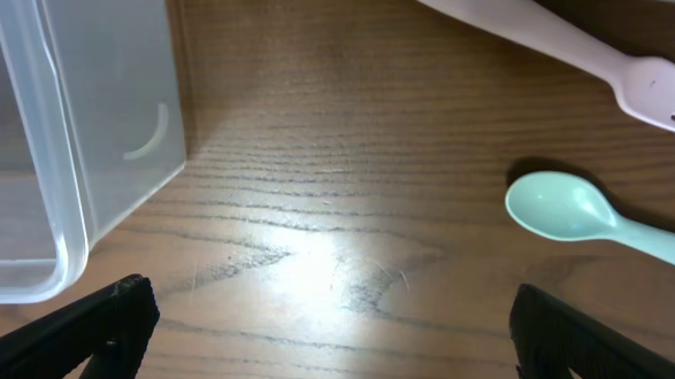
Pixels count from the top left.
If the photo were a map with north at the top, would the teal spoon located at x=585, y=213 be south of the pink fork located at x=550, y=44?
Yes.
Treating the image as a 2D array with row 0 at the bottom, is the pink fork located at x=550, y=44 in a lower-numbered row than the teal spoon located at x=585, y=213?
No.
On which side of the teal spoon located at x=585, y=213, left or right as the camera sees it, should a brace go so it doesn't tip when the gripper pushes it sideways?
Right.
To slide the pink fork located at x=550, y=44 toward the centre of the photo, which side of it should I push, right or left?
Right.
